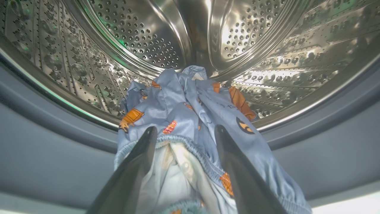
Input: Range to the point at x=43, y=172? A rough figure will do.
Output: 95 mm
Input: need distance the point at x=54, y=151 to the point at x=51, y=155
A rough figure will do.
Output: 6 mm
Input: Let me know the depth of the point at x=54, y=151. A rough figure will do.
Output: 111 mm
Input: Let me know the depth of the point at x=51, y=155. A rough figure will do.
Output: 105 mm
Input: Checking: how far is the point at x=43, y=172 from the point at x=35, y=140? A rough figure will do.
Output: 24 mm
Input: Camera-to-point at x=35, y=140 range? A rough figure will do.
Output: 100 mm
